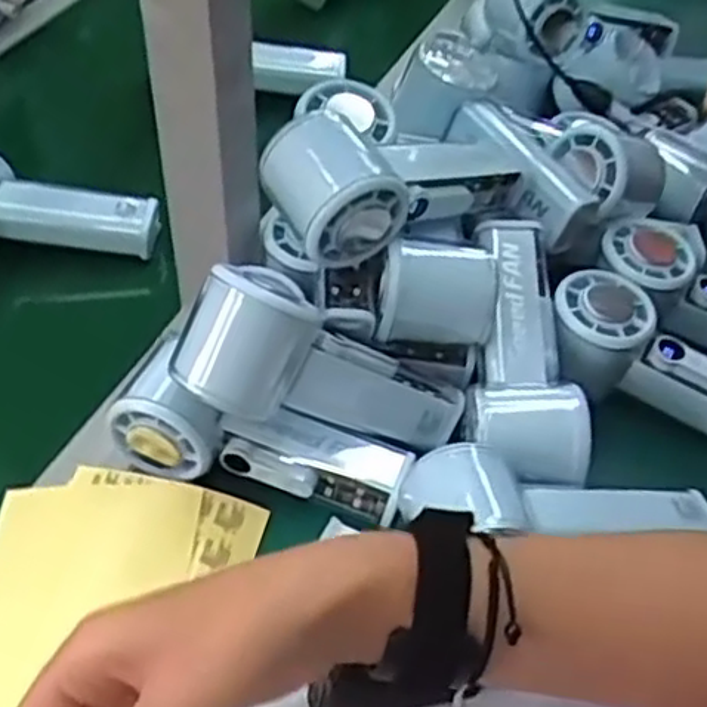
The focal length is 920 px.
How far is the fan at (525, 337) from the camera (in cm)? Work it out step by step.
Edge pixels: (537, 223), (518, 478)
Actual span ≈ 14.0 cm
Apparent span = √((537 − 518)² + (478 − 223)²) = 256 px
Distance = focal length × actual span / apparent span = 920 × 14.0 / 256 = 50.3 cm
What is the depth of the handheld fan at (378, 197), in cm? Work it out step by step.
Edge pixels: (260, 171), (519, 171)
Actual span ≈ 14.0 cm
Apparent span = 519 − 260 = 259 px
Distance = focal length × actual span / apparent span = 920 × 14.0 / 259 = 49.7 cm
